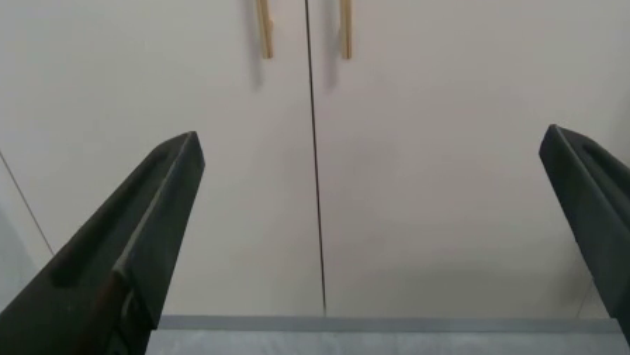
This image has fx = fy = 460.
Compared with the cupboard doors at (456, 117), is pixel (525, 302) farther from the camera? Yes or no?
Yes
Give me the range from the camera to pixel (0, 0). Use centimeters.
47.0 cm
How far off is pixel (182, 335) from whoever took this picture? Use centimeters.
81.7 cm
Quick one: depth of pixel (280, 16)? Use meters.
0.462 m
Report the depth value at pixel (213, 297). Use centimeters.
72.1 cm
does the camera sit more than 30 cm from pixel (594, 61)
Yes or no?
Yes
